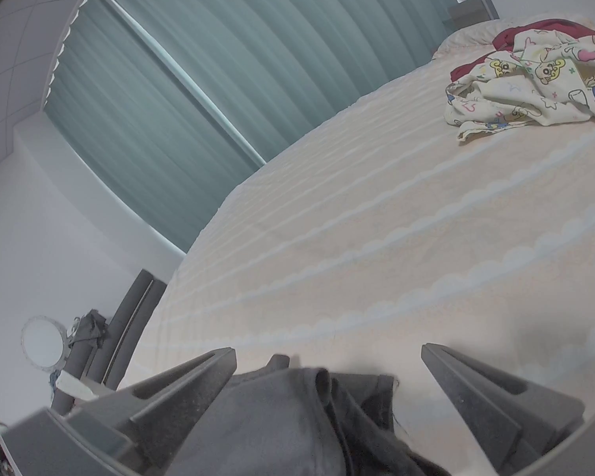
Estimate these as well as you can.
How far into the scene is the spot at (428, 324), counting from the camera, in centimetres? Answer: about 11.8 centimetres
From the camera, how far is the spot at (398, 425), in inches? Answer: about 3.4 inches
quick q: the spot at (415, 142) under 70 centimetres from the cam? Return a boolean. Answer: true
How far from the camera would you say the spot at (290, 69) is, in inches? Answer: about 43.1 inches
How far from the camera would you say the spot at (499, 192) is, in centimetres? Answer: about 13.2 centimetres
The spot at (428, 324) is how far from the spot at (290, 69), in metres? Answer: about 1.504 metres
